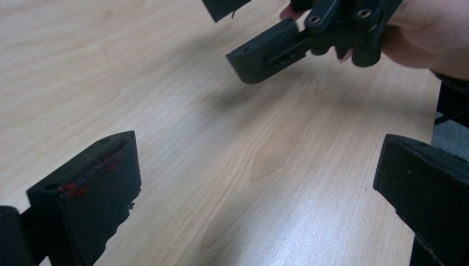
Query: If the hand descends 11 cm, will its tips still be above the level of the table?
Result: No
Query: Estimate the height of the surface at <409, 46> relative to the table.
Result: Approx. 8.7 cm
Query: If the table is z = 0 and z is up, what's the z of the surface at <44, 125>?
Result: Approx. 0.0 cm
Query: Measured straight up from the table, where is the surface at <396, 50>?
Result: Approx. 7.9 cm
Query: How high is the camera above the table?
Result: Approx. 16.2 cm
